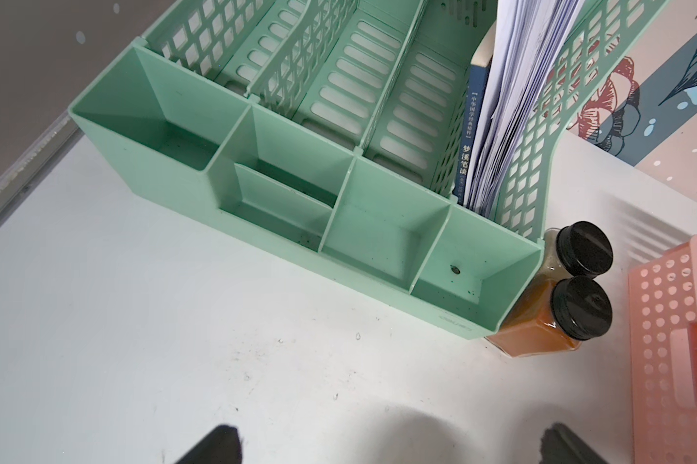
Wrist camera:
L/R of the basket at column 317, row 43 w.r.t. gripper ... Left
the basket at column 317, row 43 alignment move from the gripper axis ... Left: 2.9 in / up: 4.5 in
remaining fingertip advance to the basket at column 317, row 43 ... 12.4 in
